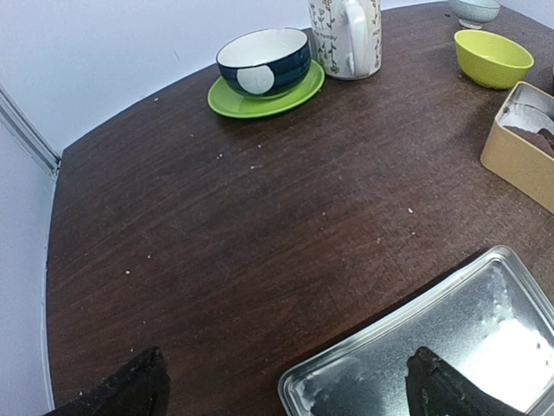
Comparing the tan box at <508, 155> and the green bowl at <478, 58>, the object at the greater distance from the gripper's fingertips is the green bowl.
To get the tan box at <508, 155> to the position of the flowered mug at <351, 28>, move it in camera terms 12.7 cm left, 13.6 cm up and 4.8 cm forward.
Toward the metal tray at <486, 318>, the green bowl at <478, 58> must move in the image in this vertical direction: down.
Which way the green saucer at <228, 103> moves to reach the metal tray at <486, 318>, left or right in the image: right.
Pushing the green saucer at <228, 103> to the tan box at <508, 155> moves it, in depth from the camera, closer
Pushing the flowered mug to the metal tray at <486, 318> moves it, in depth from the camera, closer
